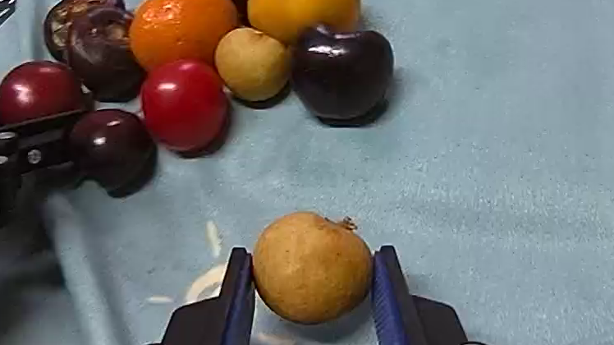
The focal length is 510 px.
Let's figure out how wide the tan round fruit at pixel (312, 264) is. (Unit: inches) 1.1
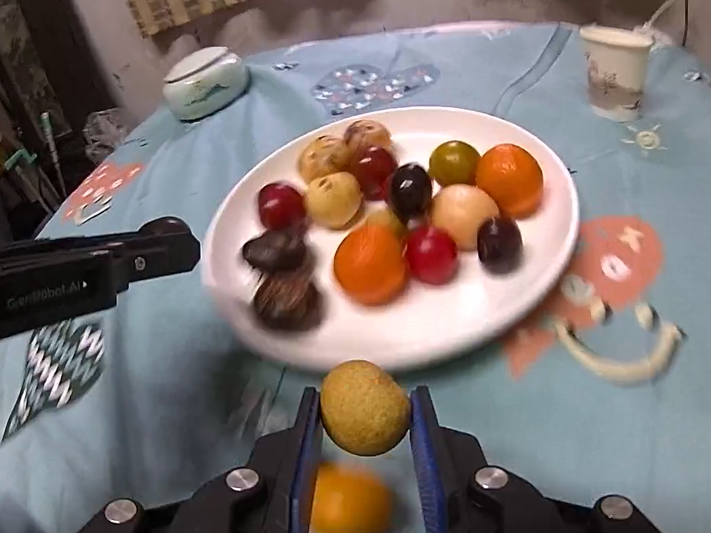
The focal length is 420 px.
Let's figure out how wide the small yellow fruit at pixel (364, 407) is. (Unit: inches) 1.1
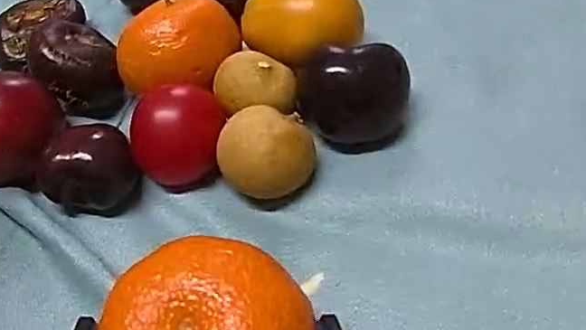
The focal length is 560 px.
Let's figure out how wide the small red tomato at pixel (175, 124) is. (Unit: inches) 1.1
